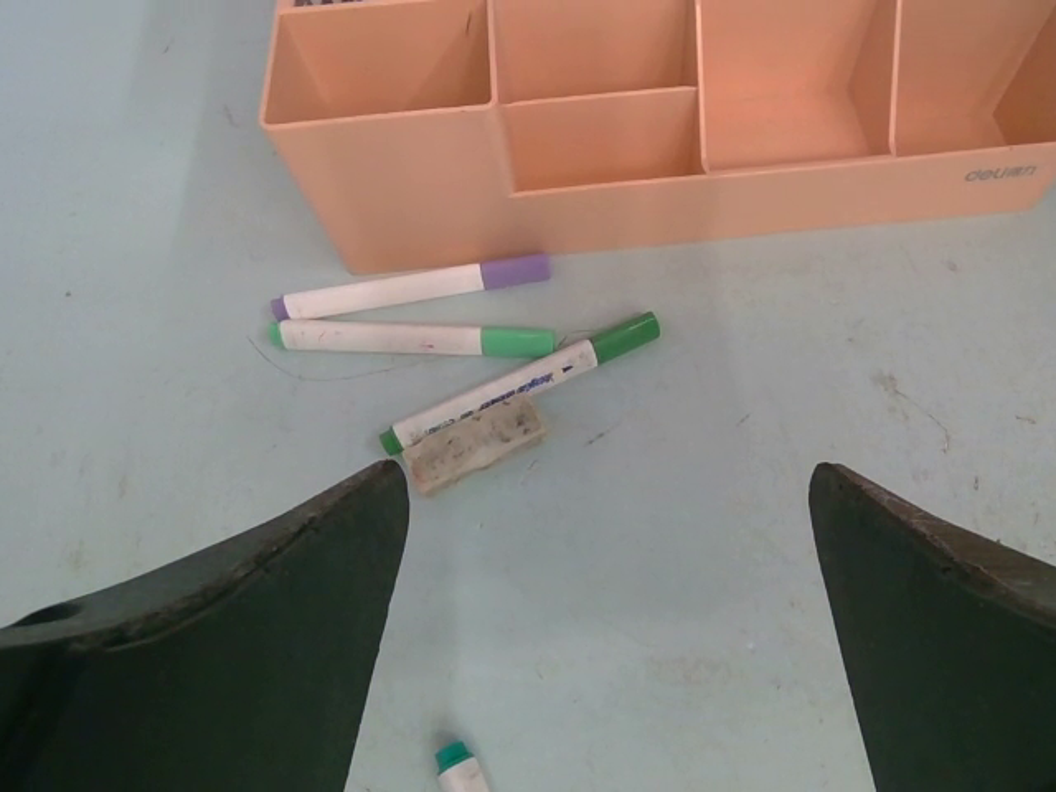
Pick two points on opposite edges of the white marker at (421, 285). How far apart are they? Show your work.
Real span ≈ 12.1 cm
Edges: (273, 310), (548, 265)
Span in the image = sqrt((548 - 273)^2 + (310 - 265)^2) = 279 px
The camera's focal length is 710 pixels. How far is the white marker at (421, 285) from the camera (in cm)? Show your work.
Depth = focal length * real span / span in the image = 710 * 12.1 / 279 = 30.8 cm
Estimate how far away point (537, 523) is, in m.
0.272
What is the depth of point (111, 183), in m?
0.352
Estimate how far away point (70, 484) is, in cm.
28.3
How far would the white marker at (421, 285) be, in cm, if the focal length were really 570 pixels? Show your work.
Depth = focal length * real span / span in the image = 570 * 12.1 / 279 = 24.7 cm
